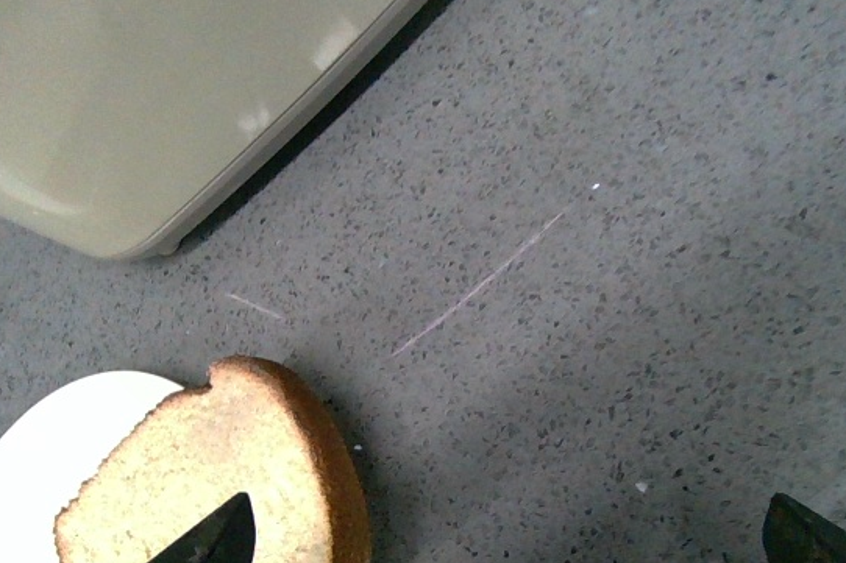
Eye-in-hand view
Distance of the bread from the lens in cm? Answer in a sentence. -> The bread lies at roughly 18.8 cm from the camera.
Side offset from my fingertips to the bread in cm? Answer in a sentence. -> Centering the tool tip on the bread calls for a sideways translation of 6.7 cm to the left.
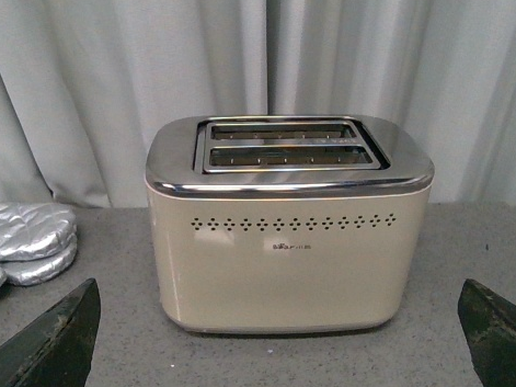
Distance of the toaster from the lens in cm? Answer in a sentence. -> The toaster lies at roughly 35.0 cm from the camera.
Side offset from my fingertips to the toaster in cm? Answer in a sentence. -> Centering the tool tip on the toaster calls for a sideways translation of 3.2 cm to the right.
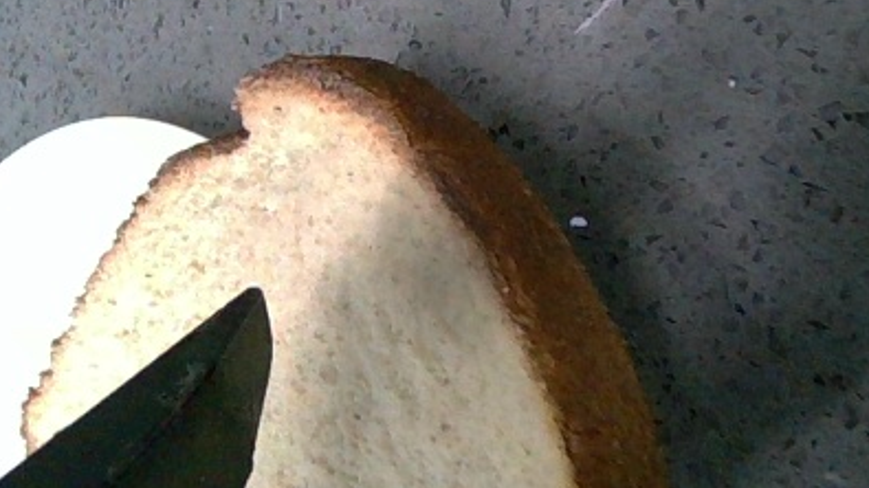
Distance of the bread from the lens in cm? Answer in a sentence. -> The bread lies at roughly 10.0 cm from the camera.
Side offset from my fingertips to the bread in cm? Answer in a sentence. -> Centering the tool tip on the bread calls for a sideways translation of 1.7 cm to the left.
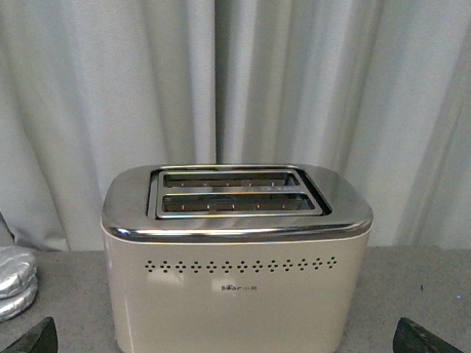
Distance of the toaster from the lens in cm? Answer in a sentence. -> The toaster lies at roughly 34.9 cm from the camera.
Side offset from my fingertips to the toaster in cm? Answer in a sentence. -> Centering the tool tip on the toaster calls for a sideways translation of 3.5 cm to the right.
